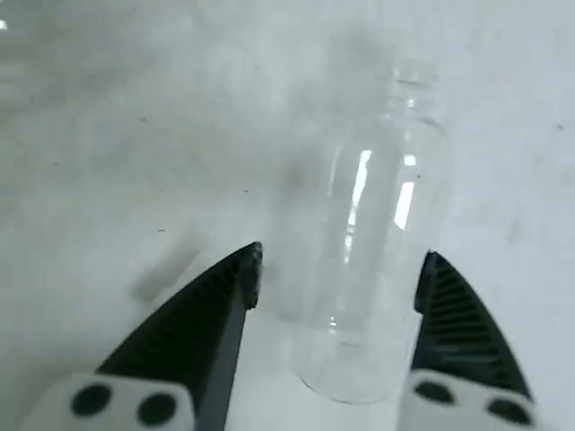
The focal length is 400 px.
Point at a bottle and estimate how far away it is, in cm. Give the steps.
Position in the image: (390, 179)
Edge pixels: (341, 401), (415, 64)
Span in the image = √((415 - 341)² + (401 - 64)²) = 345 px
Actual span ≈ 15.2 cm
Depth = focal length × actual span / span in the image = 400 × 15.2 / 345 = 17.6 cm
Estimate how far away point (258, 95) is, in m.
0.156
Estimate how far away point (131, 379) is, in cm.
7.9
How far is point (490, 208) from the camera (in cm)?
16.8
